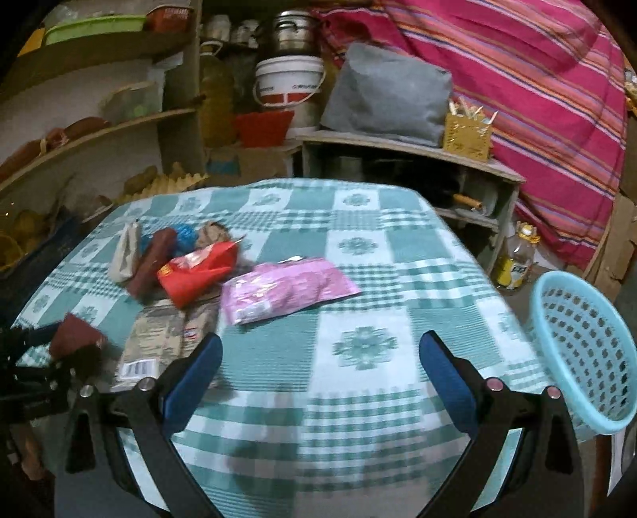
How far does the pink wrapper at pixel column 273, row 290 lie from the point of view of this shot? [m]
Estimated at 0.206m.
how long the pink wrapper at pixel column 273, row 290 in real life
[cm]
around 11.8cm
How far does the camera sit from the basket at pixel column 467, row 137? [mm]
Roughly 592mm.
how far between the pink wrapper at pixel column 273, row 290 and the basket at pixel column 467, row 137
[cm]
Somewhere around 75.6cm.
